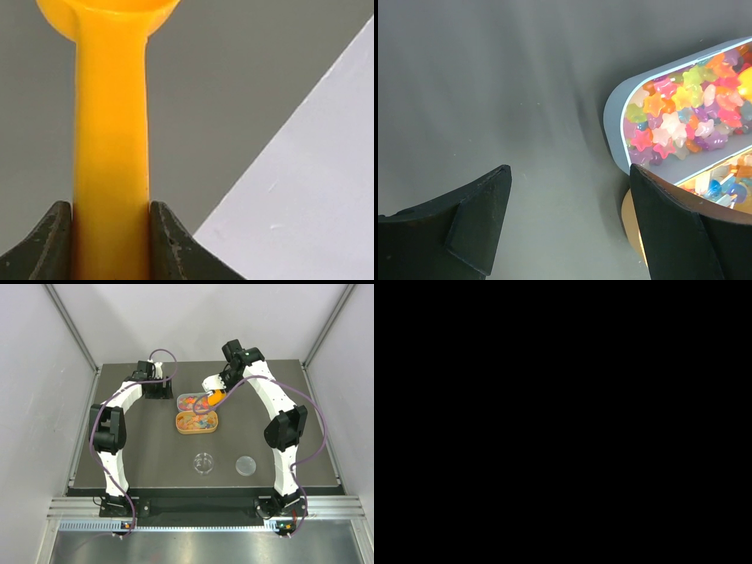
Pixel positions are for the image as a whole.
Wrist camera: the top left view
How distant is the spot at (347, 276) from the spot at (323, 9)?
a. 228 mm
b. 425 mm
a.
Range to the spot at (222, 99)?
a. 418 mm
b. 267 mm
a.
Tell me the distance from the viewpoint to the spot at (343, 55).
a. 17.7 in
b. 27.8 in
a.
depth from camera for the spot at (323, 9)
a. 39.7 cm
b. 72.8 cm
a.
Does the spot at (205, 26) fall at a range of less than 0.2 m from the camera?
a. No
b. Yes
a.
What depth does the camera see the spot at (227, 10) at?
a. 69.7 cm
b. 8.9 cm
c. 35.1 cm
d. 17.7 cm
c.
